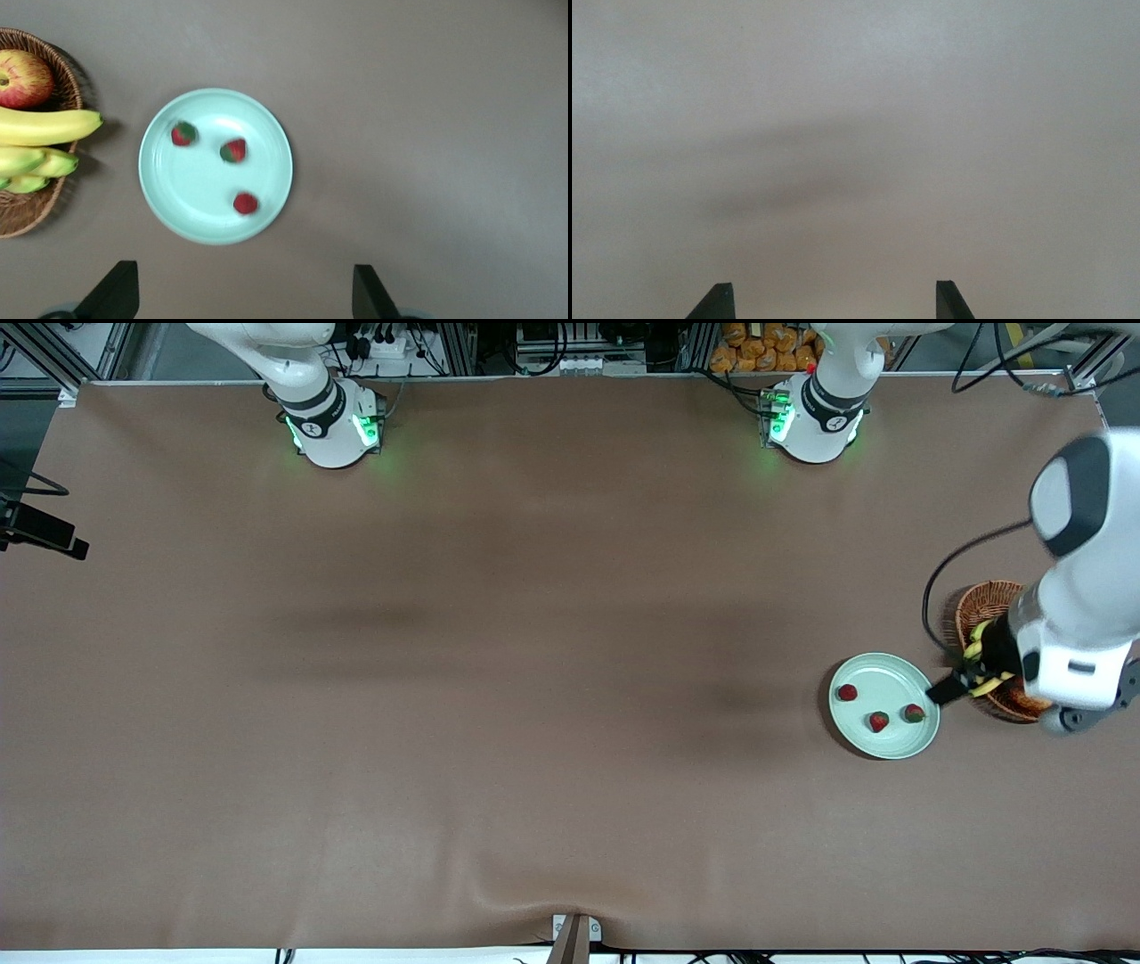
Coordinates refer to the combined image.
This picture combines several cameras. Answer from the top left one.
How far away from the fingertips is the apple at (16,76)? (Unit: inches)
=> 16.0 in.
